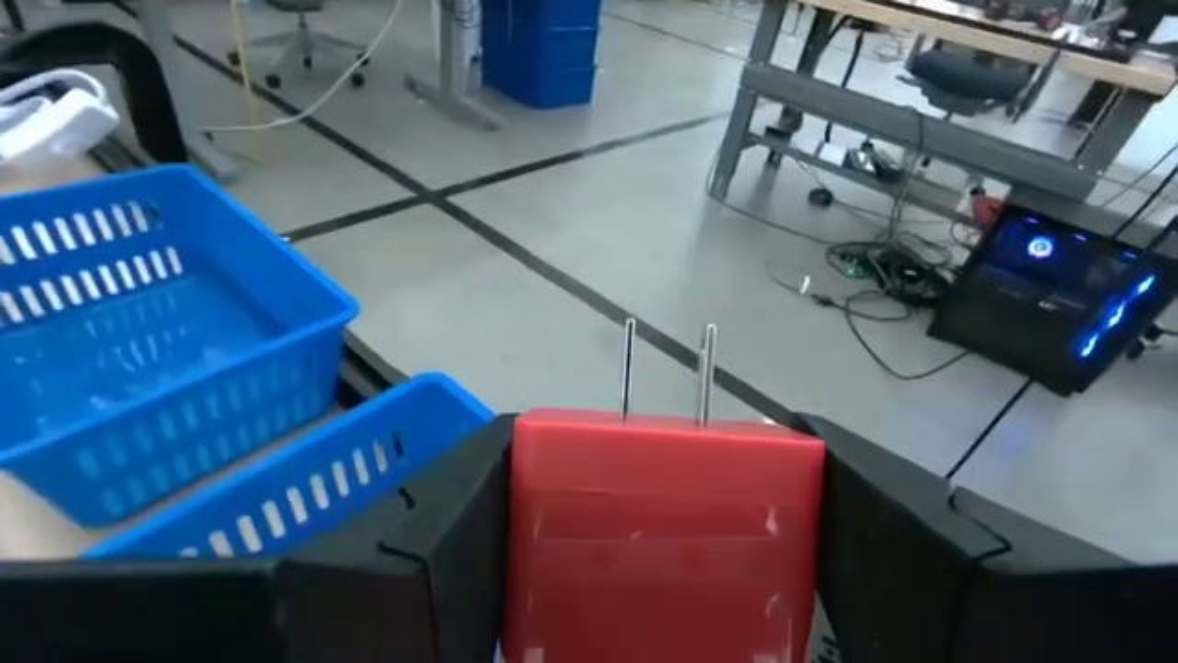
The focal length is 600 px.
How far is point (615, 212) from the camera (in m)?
2.265
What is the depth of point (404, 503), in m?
0.069
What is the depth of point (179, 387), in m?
0.178
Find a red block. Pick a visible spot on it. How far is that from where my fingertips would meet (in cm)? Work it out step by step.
Where the fingertips would meet: pixel (648, 436), depth ≈ 10.9 cm
Red block: pixel (665, 507), depth ≈ 8.0 cm
Ahead = object depth - fingertip depth = 8.0 - 10.9 = -2.9 cm
Right of the fingertips ≈ 0.0 cm
Down from the fingertips ≈ 0.5 cm
Distance = sqrt(ahead^2 + right^2 + down^2) = sqrt((-2.9)^2 + 0.0^2 + 0.5^2) = 2.9 cm
